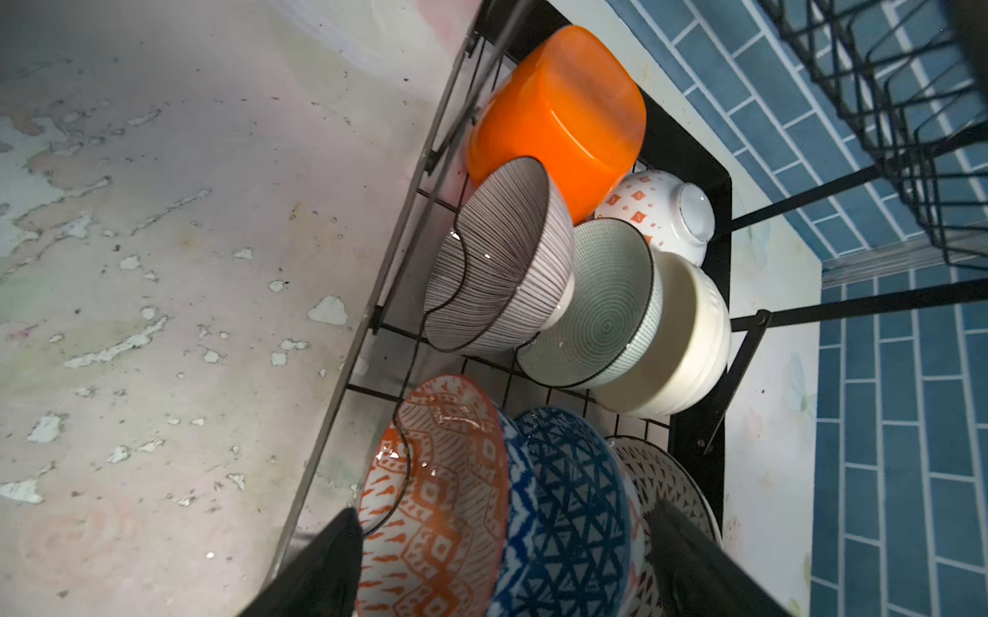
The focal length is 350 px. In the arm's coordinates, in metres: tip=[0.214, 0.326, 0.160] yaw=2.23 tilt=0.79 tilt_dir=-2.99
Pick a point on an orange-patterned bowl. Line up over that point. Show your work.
Orange-patterned bowl: at (433, 496)
Going straight down, the gripper lands at: (406, 458)
Error right in the picture ≈ 0.012 m
Error up in the picture ≈ -0.017 m
Picture right, in the arm's axes = (cos(yaw), sin(yaw)) = (cos(2.23), sin(2.23)) = (-0.612, 0.790)
Picture up, in the arm's axes = (-sin(yaw), cos(yaw)) = (-0.790, -0.612)
Move = error right * picture right + error up * picture up = 0.012 * (-0.612, 0.790) + (-0.017) * (-0.790, -0.612) = (0.006, 0.020) m
Target = tip + move = (0.214, 0.326) + (0.006, 0.020) = (0.220, 0.346) m
Length of the move = sqrt(0.006^2 + 0.020^2) = 0.021 m
Lined up before the move (within 0.02 m)? 0.021 >= 0.02, so no
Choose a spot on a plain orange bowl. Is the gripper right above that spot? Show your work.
Plain orange bowl: at (562, 107)
Going straight down, the gripper lands at: (406, 458)
Error right in the picture ≈ 0.064 m
Error up in the picture ≈ 0.185 m
Picture right, in the arm's axes = (cos(yaw), sin(yaw)) = (cos(2.23), sin(2.23)) = (-0.612, 0.790)
Picture up, in the arm's axes = (-sin(yaw), cos(yaw)) = (-0.790, -0.612)
Move = error right * picture right + error up * picture up = 0.064 * (-0.612, 0.790) + 0.185 * (-0.790, -0.612) = (-0.185, -0.063) m
Target = tip + move = (0.214, 0.326) + (-0.185, -0.063) = (0.029, 0.263) m
Length of the move = sqrt((-0.185)^2 + (-0.063)^2) = 0.195 m
Lined up (within 0.02 m)? 0.195 >= 0.02, so no
